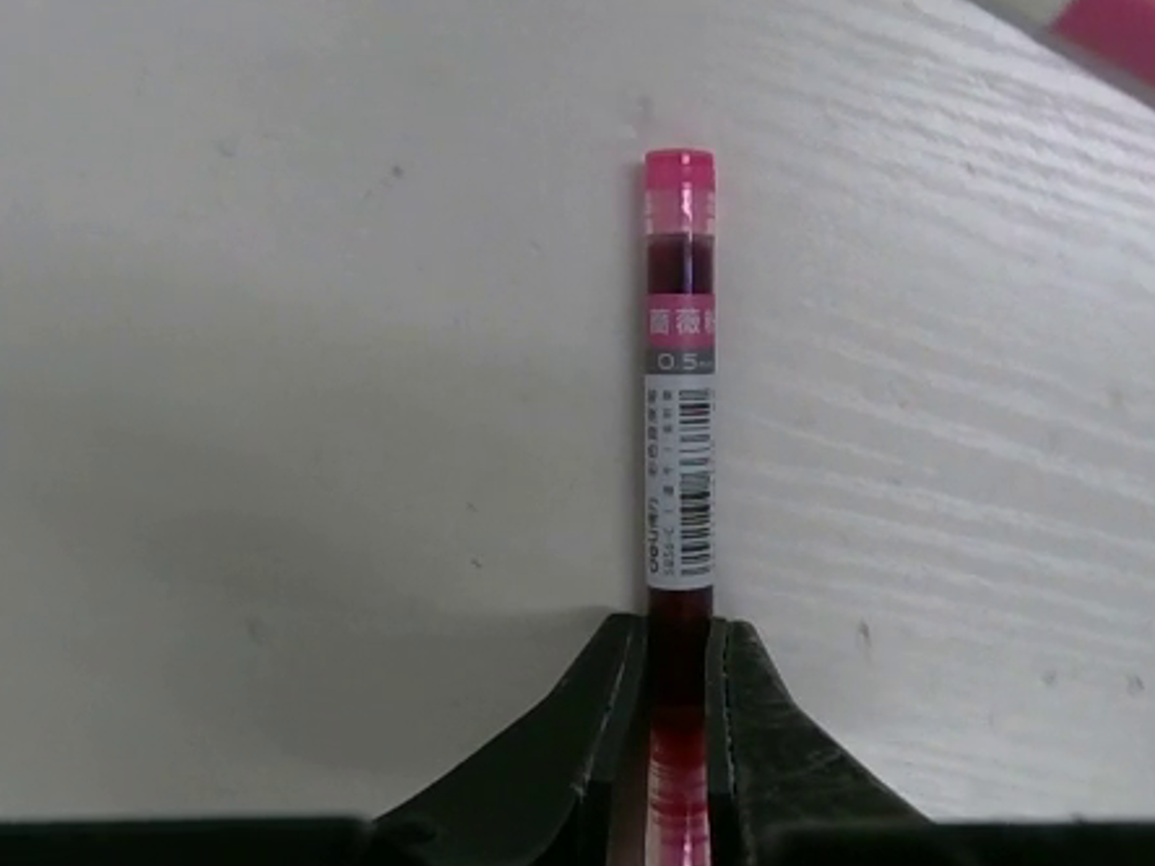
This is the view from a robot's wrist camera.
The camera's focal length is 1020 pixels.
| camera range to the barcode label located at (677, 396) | 6 in |
